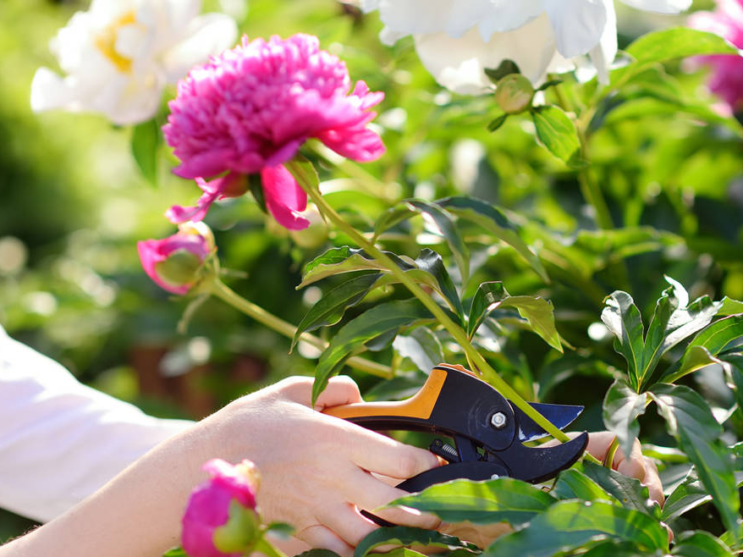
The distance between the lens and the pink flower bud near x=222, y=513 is 75 cm.
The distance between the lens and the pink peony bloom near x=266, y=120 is 82 cm.
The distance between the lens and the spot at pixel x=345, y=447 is 89 cm.
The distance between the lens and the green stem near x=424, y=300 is 88 cm.
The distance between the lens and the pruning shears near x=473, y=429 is 92 cm.
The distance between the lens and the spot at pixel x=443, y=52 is 100 cm.
